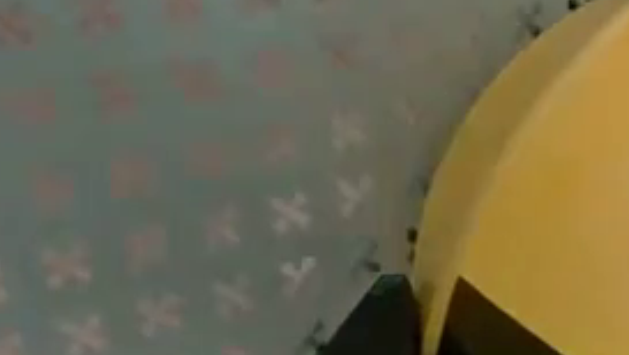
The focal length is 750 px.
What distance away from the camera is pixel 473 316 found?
0.290ft

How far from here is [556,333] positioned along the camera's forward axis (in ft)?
0.457

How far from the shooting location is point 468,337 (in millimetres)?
82

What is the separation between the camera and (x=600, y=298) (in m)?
0.143

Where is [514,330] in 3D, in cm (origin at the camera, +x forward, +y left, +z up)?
(8.4, -2.3, -1.7)

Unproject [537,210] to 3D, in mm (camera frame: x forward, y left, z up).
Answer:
(133, -40, -6)

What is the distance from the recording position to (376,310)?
91 mm

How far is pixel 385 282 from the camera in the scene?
0.103 meters

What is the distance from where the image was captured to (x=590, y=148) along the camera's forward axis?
0.439 feet

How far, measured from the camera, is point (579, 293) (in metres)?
0.141

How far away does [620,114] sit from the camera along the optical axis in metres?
0.132
